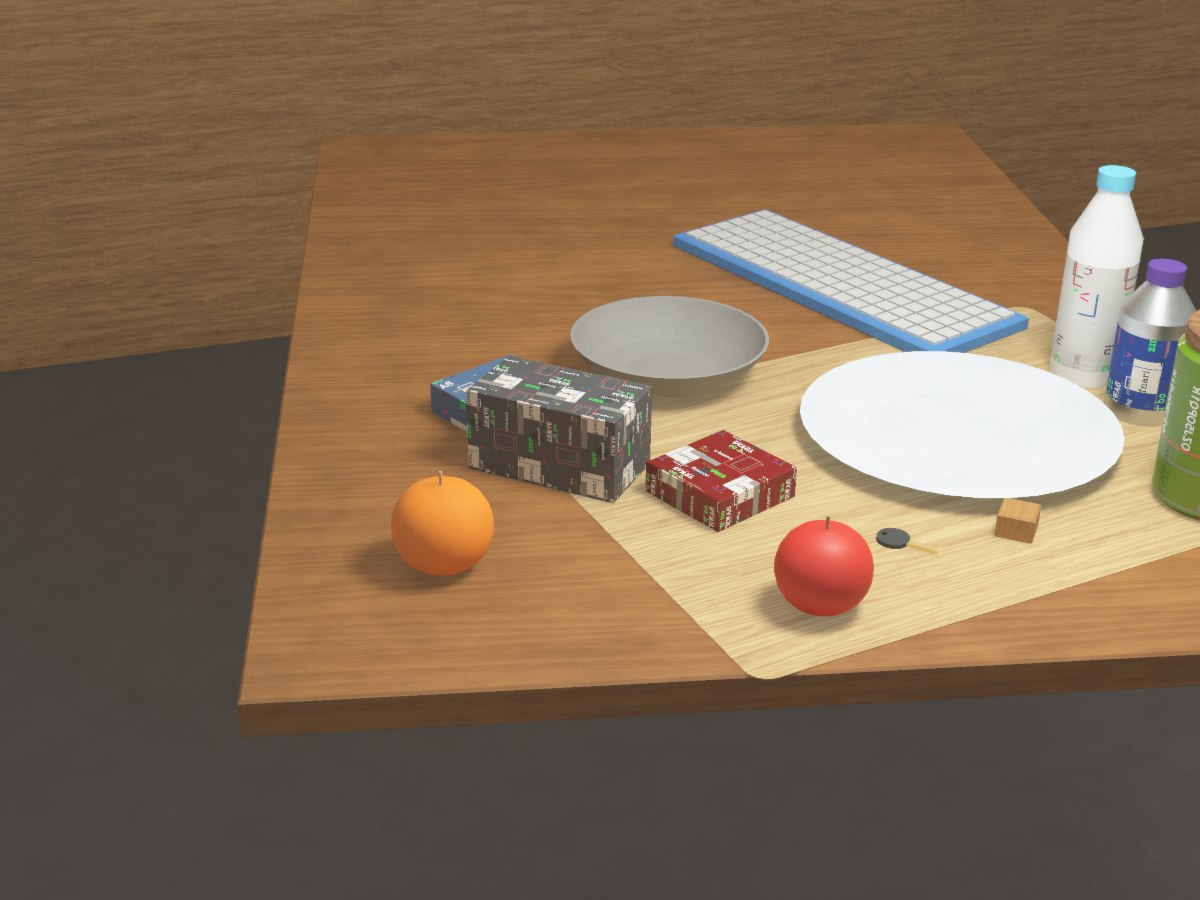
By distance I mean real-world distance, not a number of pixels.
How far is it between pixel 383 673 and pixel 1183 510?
2.010ft

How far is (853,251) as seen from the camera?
1680 millimetres

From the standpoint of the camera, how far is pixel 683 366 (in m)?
1.469

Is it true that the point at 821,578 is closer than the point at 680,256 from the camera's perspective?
Yes

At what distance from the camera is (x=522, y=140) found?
2039 mm

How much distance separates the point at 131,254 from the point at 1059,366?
234.7 centimetres

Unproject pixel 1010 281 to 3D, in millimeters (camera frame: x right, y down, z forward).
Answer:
(409, -168, 1662)

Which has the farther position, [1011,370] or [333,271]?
[333,271]

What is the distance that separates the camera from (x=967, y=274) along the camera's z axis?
1677mm

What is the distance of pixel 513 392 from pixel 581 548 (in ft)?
0.466

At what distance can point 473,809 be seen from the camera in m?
2.222

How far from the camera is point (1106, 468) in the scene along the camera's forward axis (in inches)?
50.61

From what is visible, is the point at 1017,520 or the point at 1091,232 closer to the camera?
the point at 1017,520

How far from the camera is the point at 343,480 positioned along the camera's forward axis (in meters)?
1.293

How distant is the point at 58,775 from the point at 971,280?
4.618 ft

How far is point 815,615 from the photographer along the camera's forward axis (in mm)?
1124

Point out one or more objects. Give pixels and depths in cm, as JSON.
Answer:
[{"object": "plate", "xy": [962, 424], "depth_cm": 137.8}]

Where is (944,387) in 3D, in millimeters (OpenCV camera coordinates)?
(296, -54, 1434)
